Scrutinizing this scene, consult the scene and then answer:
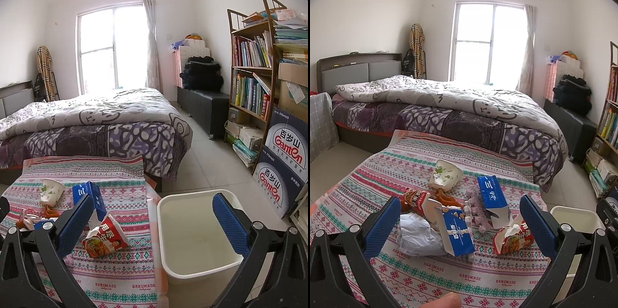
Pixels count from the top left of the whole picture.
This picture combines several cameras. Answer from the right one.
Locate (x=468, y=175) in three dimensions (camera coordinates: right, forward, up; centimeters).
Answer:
(1.5, 43.1, -6.5)

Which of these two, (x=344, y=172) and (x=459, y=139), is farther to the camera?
(x=344, y=172)

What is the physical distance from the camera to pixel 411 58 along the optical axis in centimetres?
201.0

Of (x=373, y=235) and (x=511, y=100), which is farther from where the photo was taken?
(x=511, y=100)

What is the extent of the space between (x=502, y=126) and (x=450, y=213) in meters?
0.452

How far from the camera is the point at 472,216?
31.2 centimetres

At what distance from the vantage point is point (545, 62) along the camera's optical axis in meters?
1.802

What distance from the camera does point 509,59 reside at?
2060mm

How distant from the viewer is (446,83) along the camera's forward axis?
5.324 feet

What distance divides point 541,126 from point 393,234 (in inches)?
26.52

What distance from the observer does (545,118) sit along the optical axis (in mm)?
663

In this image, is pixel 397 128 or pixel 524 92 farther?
pixel 524 92

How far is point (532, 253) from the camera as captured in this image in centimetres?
23.9

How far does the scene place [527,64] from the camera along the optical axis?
1880 mm

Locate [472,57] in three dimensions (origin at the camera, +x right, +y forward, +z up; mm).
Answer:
(163, 2244, 1750)

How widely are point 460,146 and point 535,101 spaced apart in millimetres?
2246

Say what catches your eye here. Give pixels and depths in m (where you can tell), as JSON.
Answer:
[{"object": "bed", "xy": [439, 111], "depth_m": 0.688}, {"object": "torn red wrapper", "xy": [416, 199], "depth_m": 0.272}, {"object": "white crumpled paper", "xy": [416, 234], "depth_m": 0.214}, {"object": "paper cup", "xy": [446, 175], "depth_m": 0.386}, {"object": "white bin", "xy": [574, 220], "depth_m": 0.336}, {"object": "patterned tablecloth", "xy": [421, 280]}]

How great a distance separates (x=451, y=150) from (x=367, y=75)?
183.8 cm
